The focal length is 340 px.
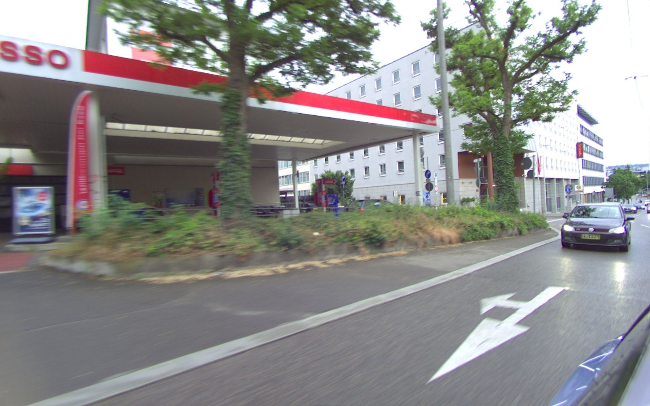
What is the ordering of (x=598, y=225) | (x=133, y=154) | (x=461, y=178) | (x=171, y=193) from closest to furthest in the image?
(x=598, y=225), (x=133, y=154), (x=171, y=193), (x=461, y=178)

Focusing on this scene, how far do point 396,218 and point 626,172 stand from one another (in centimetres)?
8217

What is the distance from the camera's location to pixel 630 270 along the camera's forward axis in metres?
7.16

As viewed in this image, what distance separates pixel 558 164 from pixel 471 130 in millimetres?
43240

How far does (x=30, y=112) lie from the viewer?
13128mm

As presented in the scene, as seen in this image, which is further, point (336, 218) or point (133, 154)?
point (133, 154)

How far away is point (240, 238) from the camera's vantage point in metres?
7.09

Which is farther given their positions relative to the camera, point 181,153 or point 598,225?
point 181,153

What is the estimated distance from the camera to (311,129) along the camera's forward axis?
1912 cm

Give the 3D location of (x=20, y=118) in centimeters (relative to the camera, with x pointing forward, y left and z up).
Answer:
(1400, 1251, 323)

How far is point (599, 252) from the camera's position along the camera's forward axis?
31.8 ft

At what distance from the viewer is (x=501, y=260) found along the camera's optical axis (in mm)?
8460

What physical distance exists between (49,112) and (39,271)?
31.9ft

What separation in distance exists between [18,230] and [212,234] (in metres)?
6.80

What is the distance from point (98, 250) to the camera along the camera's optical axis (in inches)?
234

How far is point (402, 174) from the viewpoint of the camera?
42779 millimetres

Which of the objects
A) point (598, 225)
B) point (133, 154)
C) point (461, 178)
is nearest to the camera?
point (598, 225)

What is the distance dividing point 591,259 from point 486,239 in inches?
166

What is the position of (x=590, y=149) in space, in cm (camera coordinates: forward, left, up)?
(7508, -6037, 1066)

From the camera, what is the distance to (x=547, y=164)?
4728 centimetres

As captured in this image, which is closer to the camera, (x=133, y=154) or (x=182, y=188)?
(x=133, y=154)

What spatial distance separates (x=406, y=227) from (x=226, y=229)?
5.42 meters

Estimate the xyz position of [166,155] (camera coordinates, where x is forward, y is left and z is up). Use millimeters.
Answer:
(24680, 11306, 3069)
